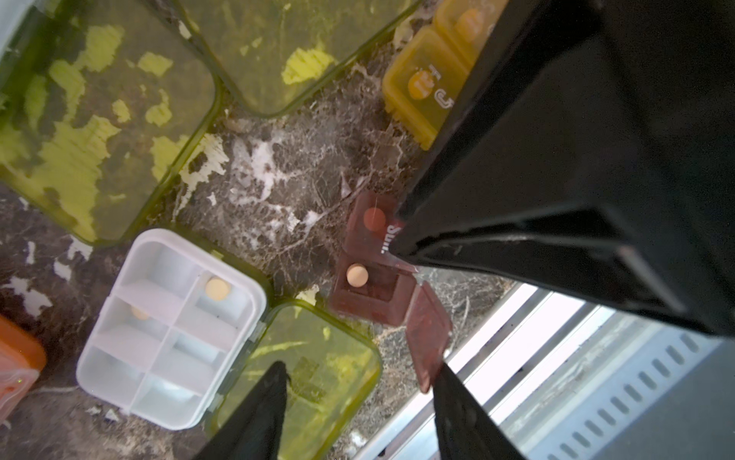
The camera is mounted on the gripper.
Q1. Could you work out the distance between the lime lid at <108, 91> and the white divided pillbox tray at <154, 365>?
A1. As the crow flies, the lime lid at <108, 91> to the white divided pillbox tray at <154, 365> is 12.2 centimetres.

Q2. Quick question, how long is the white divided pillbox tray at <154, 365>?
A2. The object referred to as the white divided pillbox tray at <154, 365> is roughly 9.2 centimetres long.

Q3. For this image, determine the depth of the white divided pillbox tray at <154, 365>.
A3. The z-distance from the camera to the white divided pillbox tray at <154, 365> is 12.5 centimetres.

